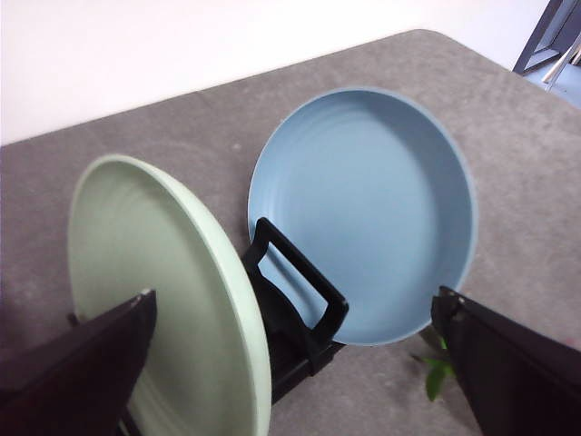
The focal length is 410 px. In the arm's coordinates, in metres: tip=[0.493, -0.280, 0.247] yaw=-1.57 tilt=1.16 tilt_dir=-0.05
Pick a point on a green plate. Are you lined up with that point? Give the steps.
Green plate: pixel (155, 273)
Spot straight below the gripper: (277, 403)
Offset right in the picture ~ -0.074 m
Offset up in the picture ~ 0.076 m
Picture right, in the arm's axes = (cos(yaw), sin(yaw)) = (cos(-1.57), sin(-1.57)) = (0.001, -1.000)
Picture up, in the arm's axes = (-sin(yaw), cos(yaw)) = (1.000, 0.001)
Move = offset right * picture right + offset up * picture up = -0.074 * (0.001, -1.000) + 0.076 * (1.000, 0.001) = (0.076, 0.074) m
Goal = tip + move = (0.493, -0.280) + (0.076, 0.074) = (0.569, -0.206) m
Length of the move = sqrt(0.076**2 + 0.074**2) = 0.106 m
Lined up (within 0.02 m)? 0.106 >= 0.02, so no
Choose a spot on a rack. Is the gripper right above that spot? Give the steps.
Rack: pixel (332, 320)
Spot straight below the gripper: (277, 403)
Offset right in the picture ~ 0.046 m
Offset up in the picture ~ 0.097 m
Picture right, in the arm's axes = (cos(yaw), sin(yaw)) = (cos(-1.57), sin(-1.57)) = (0.001, -1.000)
Picture up, in the arm's axes = (-sin(yaw), cos(yaw)) = (1.000, 0.001)
Move = offset right * picture right + offset up * picture up = 0.046 * (0.001, -1.000) + 0.097 * (1.000, 0.001) = (0.097, -0.046) m
Goal = tip + move = (0.493, -0.280) + (0.097, -0.046) = (0.590, -0.326) m
Length of the move = sqrt(0.097**2 + (-0.046)**2) = 0.107 m
Lined up (within 0.02 m)? 0.107 >= 0.02, so no
